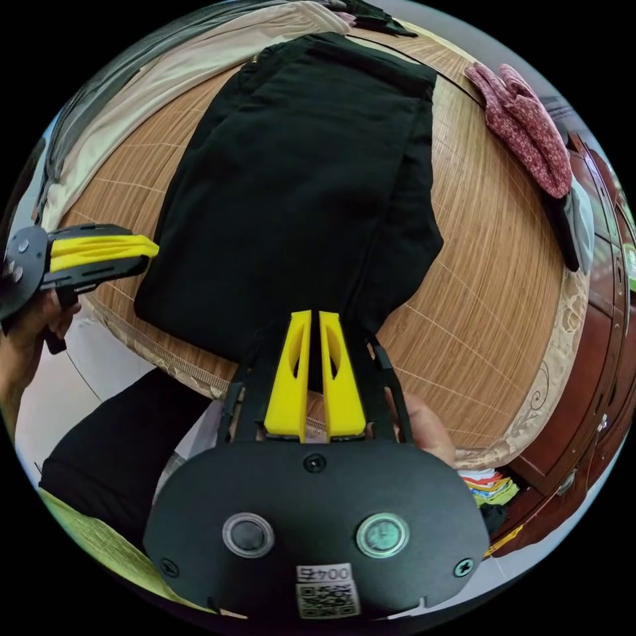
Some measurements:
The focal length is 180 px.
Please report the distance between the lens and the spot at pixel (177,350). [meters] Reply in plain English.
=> From the viewpoint of this photo, the spot at pixel (177,350) is 0.155 meters away.
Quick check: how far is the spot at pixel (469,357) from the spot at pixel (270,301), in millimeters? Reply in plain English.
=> The distance separating the spot at pixel (469,357) and the spot at pixel (270,301) is roughly 249 millimeters.
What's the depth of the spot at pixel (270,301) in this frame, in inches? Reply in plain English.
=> The distance between the lens and the spot at pixel (270,301) is 5.6 inches.
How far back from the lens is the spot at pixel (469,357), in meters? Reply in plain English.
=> The spot at pixel (469,357) is at a depth of 0.191 meters.
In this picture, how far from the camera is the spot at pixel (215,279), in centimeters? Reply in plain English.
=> The spot at pixel (215,279) lies at roughly 13.4 centimeters from the camera.
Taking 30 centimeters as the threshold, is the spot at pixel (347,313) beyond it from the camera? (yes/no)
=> no
